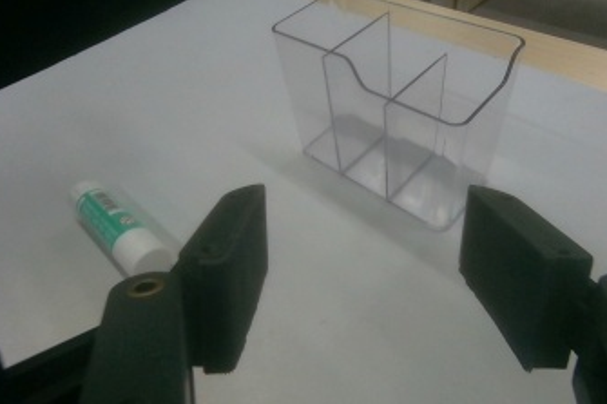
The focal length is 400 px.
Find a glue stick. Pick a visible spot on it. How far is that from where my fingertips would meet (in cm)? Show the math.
Where the fingertips would meet: at (360, 209), depth ~ 11.2 cm
Glue stick: at (142, 254), depth ~ 22.9 cm
Ahead = object depth - fingertip depth = 22.9 - 11.2 = 11.7 cm
Right of the fingertips ~ -11.8 cm
Down from the fingertips ~ 3.3 cm
Straight-line distance = sqrt(ahead**2 + right**2 + down**2) = sqrt(11.7**2 + (-11.8)**2 + 3.3**2) = 16.9 cm
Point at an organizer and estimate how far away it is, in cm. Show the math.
Pixel: (397, 71)
Edges: (287, 82), (498, 137)
Size in the image = sqrt((498 - 287)**2 + (137 - 82)**2) = 218 px
Physical size ~ 13.2 cm
Distance = focal length * physical size / size in the image = 400 * 13.2 / 218 = 24.2 cm
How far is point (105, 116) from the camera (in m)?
0.369
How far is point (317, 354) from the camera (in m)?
0.205
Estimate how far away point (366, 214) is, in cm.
26.0
